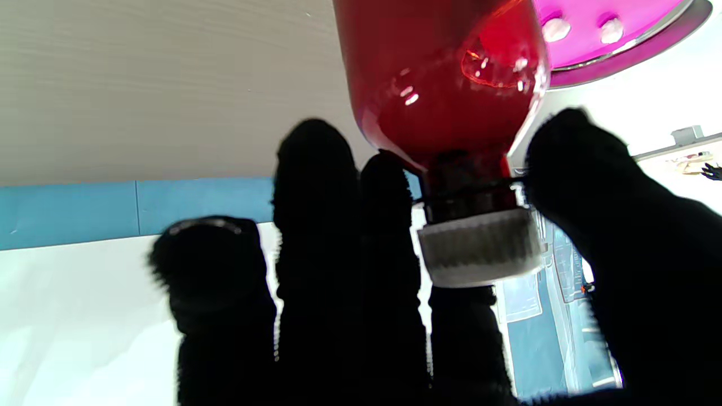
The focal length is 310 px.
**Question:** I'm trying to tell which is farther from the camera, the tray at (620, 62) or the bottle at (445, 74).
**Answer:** The tray

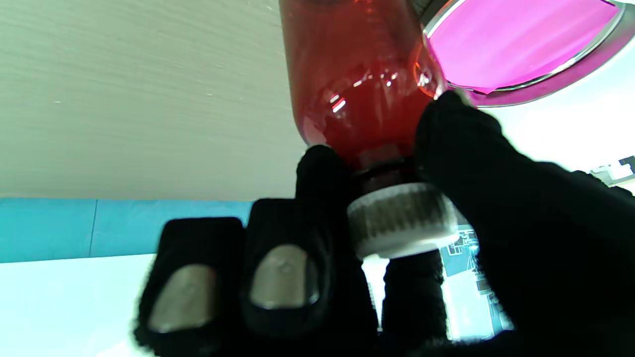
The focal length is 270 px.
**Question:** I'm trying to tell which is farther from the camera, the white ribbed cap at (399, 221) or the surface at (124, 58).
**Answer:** The surface at (124, 58)

